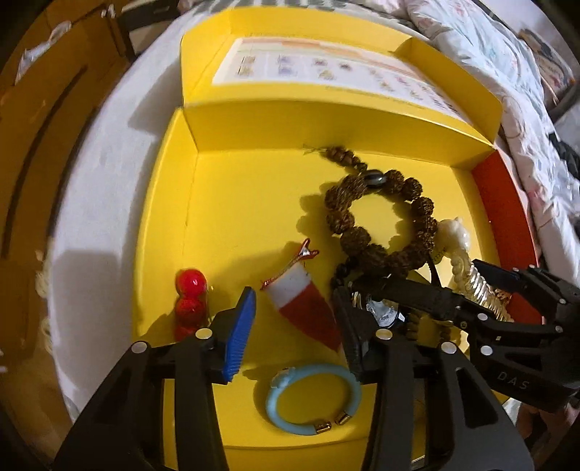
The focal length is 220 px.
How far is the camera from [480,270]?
140mm

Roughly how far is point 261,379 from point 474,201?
275mm

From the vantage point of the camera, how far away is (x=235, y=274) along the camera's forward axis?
0.484 ft

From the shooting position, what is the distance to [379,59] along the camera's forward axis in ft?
0.725

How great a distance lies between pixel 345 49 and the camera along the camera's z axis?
22.2 centimetres

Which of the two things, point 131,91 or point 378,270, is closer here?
point 378,270

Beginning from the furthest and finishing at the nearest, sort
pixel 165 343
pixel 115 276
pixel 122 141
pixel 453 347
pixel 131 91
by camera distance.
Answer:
pixel 131 91
pixel 122 141
pixel 115 276
pixel 165 343
pixel 453 347

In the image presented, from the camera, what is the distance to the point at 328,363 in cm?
12.3

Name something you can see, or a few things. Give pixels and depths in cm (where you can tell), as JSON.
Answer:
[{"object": "yellow box", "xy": [217, 217], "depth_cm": 16.0}, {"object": "brown bead bracelet", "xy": [381, 225]}, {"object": "red bead clip", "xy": [190, 300], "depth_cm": 12.6}, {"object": "light blue bracelet", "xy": [311, 402]}]

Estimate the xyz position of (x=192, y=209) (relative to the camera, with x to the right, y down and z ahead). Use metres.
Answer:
(-0.076, -0.021, 0.160)

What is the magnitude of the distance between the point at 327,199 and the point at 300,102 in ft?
0.244

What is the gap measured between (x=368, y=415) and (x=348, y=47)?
1.381ft

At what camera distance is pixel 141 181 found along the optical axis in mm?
153

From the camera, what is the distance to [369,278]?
0.132 meters

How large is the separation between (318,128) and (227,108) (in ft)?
0.243

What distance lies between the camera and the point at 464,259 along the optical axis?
0.406ft

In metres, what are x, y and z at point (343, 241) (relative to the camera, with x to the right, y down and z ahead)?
(0.033, 0.004, 0.140)

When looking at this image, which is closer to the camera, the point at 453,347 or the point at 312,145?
the point at 453,347
